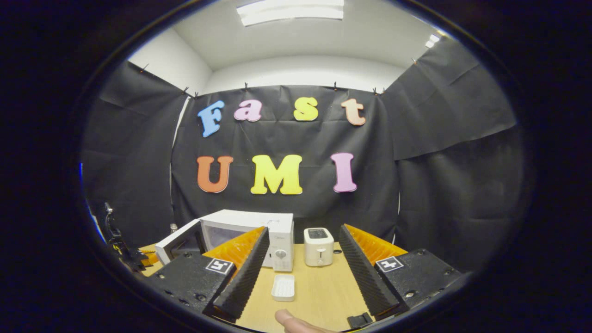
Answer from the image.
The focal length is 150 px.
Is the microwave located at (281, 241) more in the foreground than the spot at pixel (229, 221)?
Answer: Yes
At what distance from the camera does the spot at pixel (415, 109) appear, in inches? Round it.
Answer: 27
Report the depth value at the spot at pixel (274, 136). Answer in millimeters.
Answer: 1059
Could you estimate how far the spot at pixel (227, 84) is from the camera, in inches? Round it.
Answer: 55
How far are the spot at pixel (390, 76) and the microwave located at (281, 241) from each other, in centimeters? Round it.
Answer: 251
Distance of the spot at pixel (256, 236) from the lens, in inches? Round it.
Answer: 5
